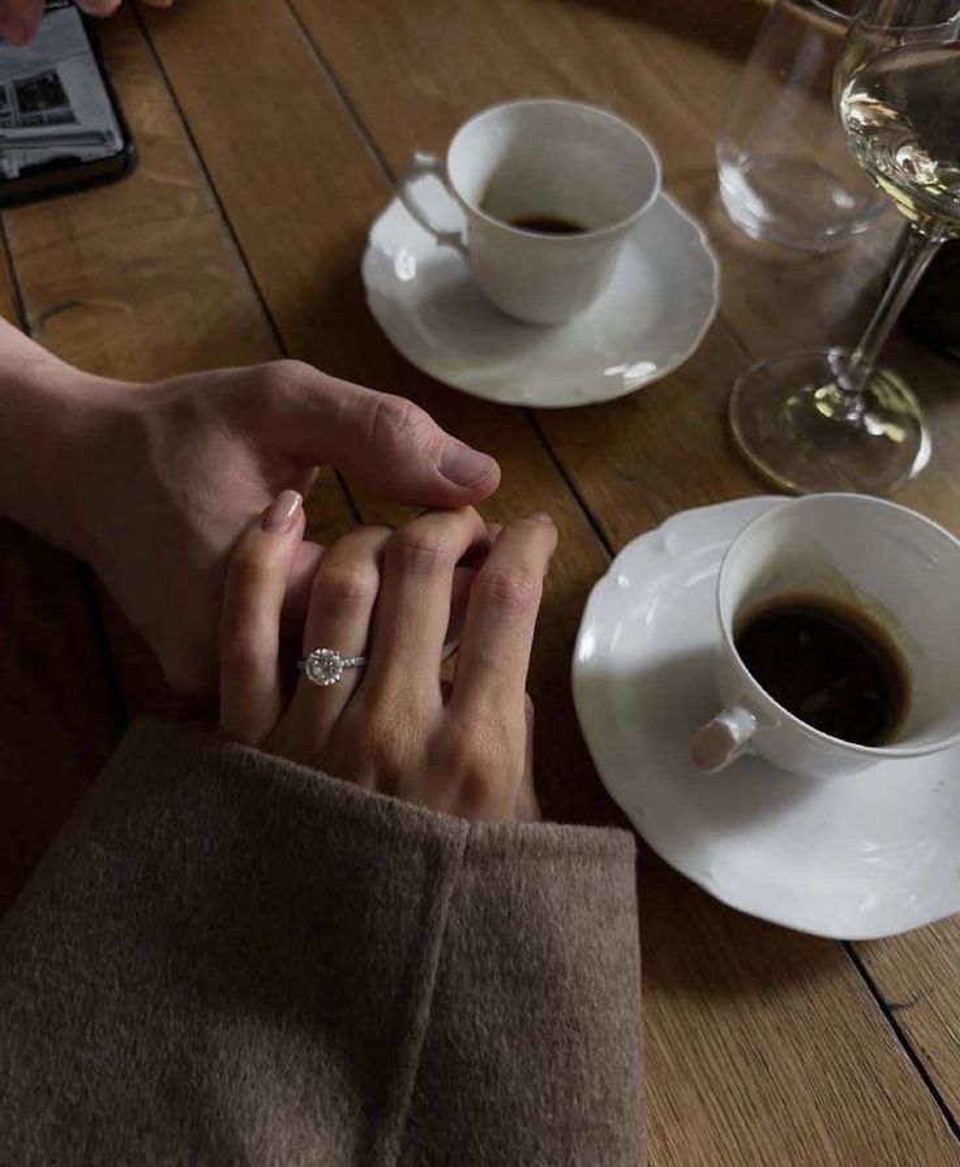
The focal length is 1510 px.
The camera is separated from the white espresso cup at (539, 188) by 58.0cm.
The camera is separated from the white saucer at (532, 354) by 54.1cm.
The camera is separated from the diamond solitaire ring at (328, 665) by 42.9cm.
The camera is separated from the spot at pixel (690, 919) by 42.8cm.
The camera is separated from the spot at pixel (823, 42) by 55.5cm.
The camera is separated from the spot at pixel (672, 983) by 41.7cm.
